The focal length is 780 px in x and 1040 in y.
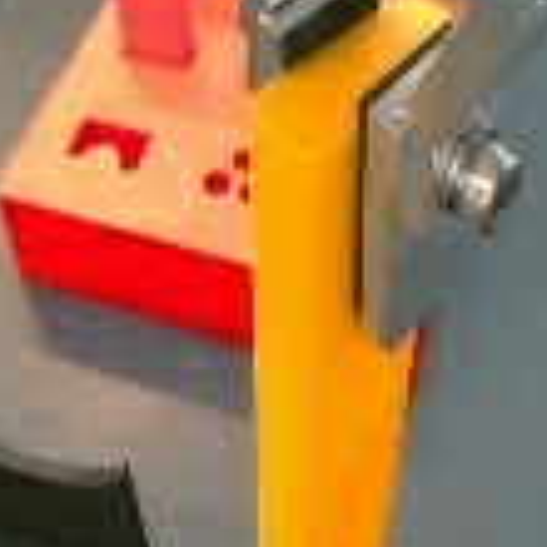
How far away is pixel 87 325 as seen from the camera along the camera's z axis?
43.6 cm

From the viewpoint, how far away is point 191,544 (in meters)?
0.363

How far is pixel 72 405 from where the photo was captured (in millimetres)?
408

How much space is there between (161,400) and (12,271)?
11.7 centimetres

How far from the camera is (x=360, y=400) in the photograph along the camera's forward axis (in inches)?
6.66

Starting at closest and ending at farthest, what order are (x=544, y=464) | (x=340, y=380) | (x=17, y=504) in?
(x=340, y=380), (x=17, y=504), (x=544, y=464)

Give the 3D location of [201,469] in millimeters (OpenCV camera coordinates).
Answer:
(-36, 74, 385)

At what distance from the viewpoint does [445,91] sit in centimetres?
11.4

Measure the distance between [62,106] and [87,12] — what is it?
15.5 centimetres

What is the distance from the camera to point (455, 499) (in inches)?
14.56

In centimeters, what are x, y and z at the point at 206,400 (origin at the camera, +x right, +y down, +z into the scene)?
(-3.5, 5.0, 40.7)

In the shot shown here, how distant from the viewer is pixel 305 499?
0.172 metres

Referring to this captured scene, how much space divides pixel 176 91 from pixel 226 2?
7.2cm

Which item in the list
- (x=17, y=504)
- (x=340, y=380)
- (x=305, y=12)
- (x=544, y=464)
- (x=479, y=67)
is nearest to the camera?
(x=479, y=67)

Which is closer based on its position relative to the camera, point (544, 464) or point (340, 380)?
point (340, 380)

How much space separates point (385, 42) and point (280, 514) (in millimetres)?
84

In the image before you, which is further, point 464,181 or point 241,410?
point 241,410

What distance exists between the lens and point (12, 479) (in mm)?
327

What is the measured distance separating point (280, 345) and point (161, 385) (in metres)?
0.272

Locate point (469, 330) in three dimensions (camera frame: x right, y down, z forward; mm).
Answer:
(109, 24, 426)

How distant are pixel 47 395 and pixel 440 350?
0.210 metres

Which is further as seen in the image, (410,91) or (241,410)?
(241,410)

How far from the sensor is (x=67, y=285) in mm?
445
